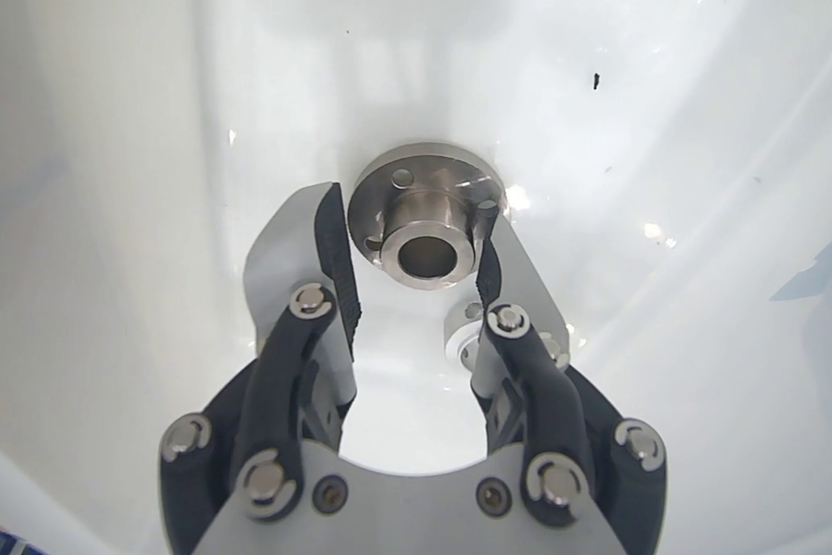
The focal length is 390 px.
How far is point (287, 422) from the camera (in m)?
0.067
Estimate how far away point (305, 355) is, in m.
0.079
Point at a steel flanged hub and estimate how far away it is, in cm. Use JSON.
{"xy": [427, 223], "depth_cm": 11.4}
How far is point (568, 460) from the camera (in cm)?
6.2
